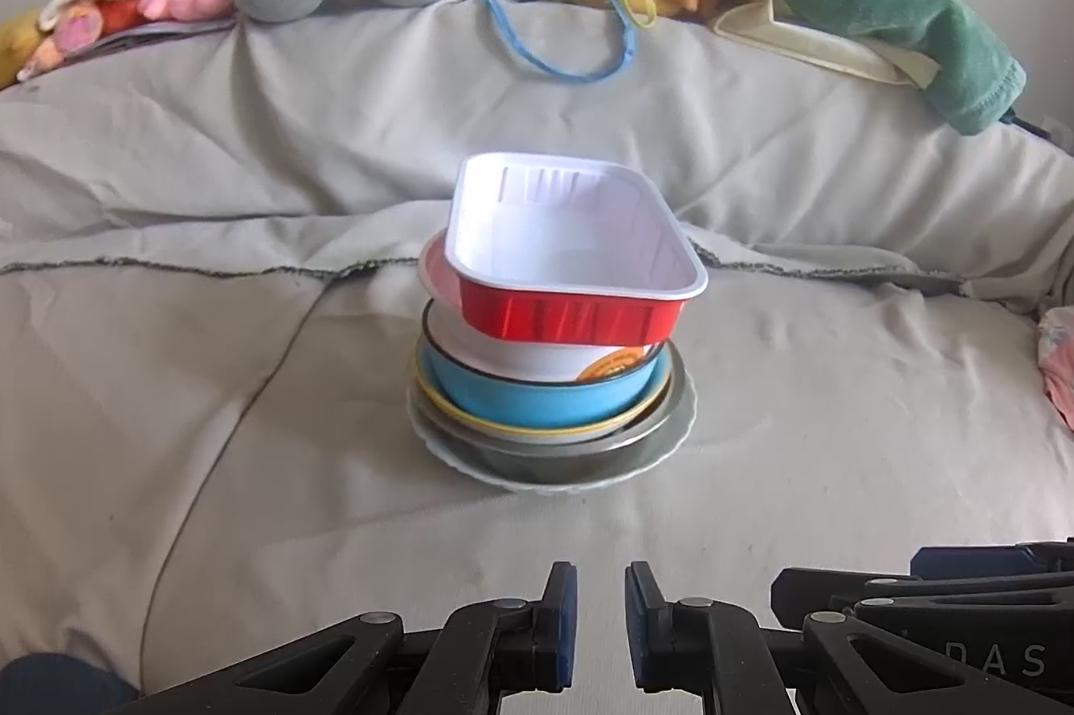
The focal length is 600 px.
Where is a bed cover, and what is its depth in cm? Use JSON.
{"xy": [192, 471], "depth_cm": 35.1}
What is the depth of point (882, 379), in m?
0.51
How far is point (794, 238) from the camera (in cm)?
72.7
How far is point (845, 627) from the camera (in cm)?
9.1
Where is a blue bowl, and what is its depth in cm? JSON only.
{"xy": [541, 406], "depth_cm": 30.2}
